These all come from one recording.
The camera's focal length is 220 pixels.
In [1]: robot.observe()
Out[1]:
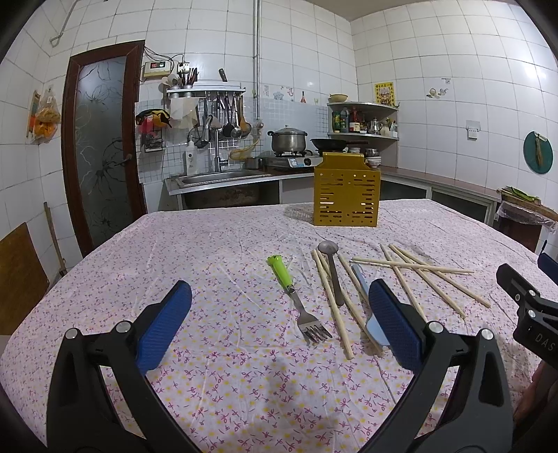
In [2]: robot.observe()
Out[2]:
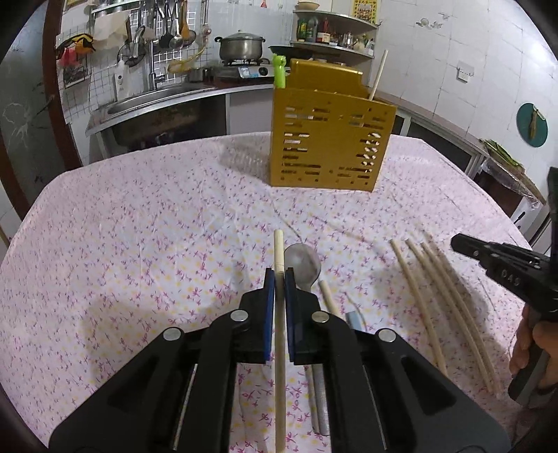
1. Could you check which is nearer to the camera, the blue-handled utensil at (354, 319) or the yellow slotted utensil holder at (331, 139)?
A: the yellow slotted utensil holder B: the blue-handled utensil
B
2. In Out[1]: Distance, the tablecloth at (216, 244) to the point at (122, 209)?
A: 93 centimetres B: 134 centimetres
B
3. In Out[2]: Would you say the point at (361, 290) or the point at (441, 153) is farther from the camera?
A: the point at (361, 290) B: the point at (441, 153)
B
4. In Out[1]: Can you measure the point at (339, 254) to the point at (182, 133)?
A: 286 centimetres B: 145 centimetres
B
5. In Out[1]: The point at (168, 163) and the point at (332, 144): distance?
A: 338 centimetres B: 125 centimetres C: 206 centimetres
B
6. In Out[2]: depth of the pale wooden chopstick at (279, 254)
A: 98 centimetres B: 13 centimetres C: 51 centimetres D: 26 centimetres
B
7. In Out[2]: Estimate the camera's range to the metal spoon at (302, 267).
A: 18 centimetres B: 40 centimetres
A
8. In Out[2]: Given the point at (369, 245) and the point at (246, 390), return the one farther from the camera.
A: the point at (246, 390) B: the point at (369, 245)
B
